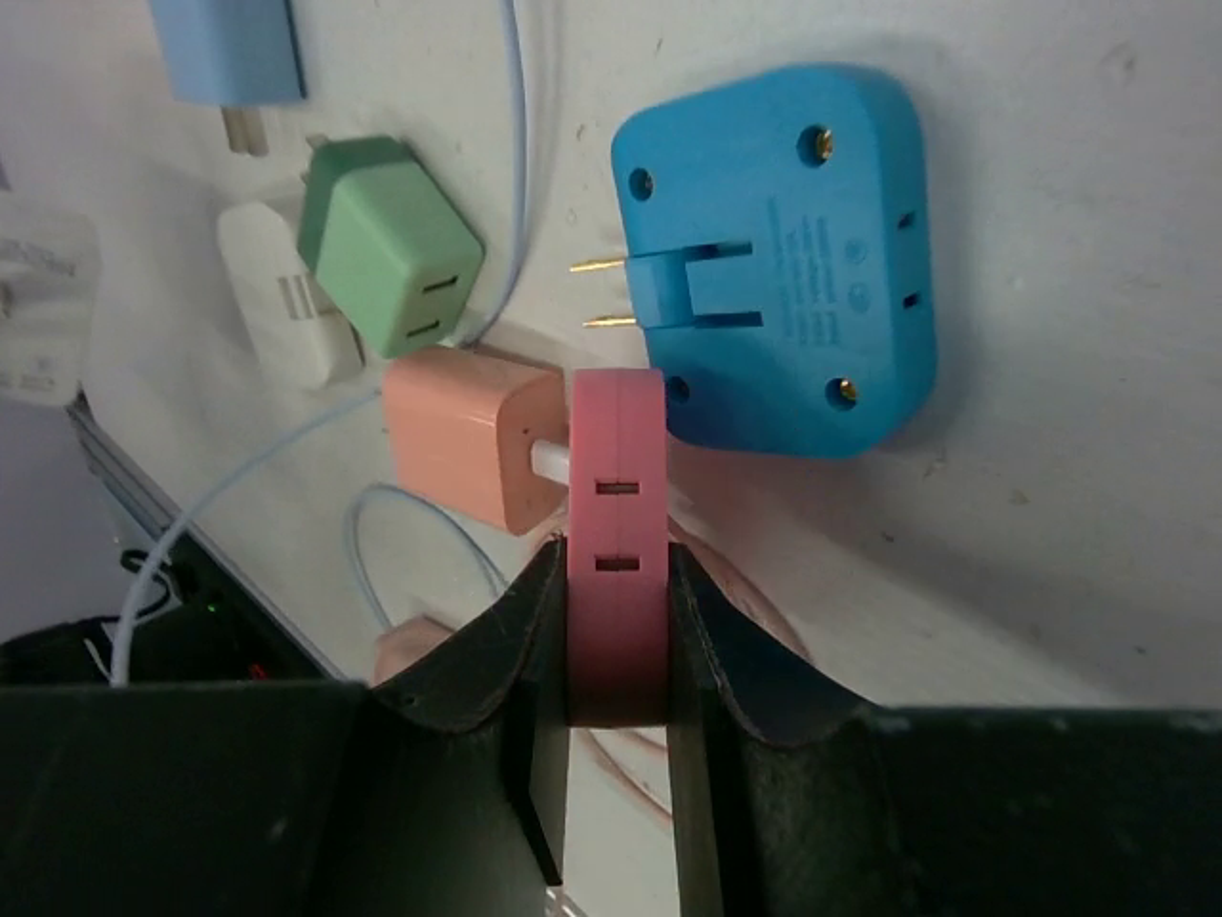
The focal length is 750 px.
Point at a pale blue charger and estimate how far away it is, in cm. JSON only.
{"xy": [226, 42], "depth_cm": 20.5}
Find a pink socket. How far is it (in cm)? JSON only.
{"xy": [621, 480], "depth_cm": 13.2}
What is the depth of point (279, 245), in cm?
24.5
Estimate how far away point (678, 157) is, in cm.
12.9
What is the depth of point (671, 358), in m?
0.149
